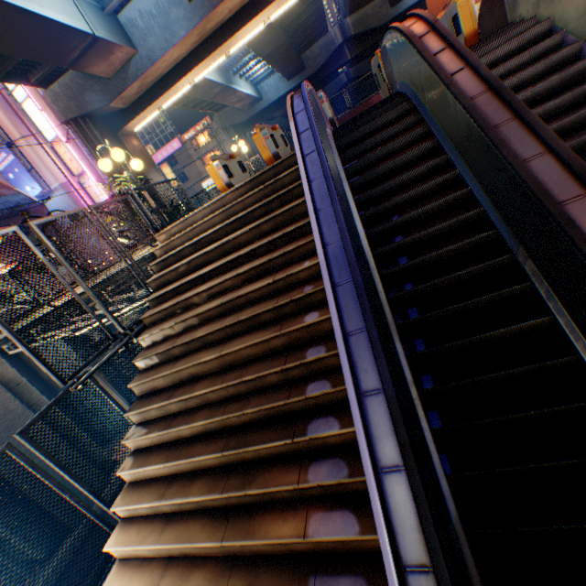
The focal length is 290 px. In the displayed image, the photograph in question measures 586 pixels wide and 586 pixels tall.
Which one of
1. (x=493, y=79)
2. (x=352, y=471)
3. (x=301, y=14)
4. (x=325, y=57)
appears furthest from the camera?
(x=325, y=57)

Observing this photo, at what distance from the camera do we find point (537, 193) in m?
2.44

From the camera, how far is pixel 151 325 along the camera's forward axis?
5754 millimetres

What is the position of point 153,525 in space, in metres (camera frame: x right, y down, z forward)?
(-1.83, 3.04, 3.84)

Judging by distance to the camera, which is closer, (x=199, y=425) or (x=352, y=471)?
(x=352, y=471)

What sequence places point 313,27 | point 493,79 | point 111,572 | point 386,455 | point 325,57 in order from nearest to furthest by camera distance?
point 386,455
point 493,79
point 111,572
point 313,27
point 325,57

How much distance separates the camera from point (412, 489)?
202 centimetres

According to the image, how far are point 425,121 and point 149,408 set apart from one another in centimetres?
629

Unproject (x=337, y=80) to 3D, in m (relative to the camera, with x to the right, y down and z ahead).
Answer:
(7.87, -37.71, 51.91)

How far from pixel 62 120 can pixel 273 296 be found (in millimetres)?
19110

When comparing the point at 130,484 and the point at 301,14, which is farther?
the point at 301,14

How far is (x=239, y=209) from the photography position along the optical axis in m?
5.81

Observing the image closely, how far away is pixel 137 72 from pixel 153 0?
9.47 feet

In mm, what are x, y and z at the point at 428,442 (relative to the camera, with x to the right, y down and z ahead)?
(1306, 1438, 2814)

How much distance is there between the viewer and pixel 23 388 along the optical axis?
9.55 metres

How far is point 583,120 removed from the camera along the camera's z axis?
3.69 m

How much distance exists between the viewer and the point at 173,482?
3.96 meters

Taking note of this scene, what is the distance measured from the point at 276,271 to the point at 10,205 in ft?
94.2

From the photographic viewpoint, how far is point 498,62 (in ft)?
15.0

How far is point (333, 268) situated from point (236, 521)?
3037 millimetres

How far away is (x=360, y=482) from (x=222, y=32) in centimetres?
1853

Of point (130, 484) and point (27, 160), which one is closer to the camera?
point (130, 484)

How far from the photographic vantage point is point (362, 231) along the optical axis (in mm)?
4258
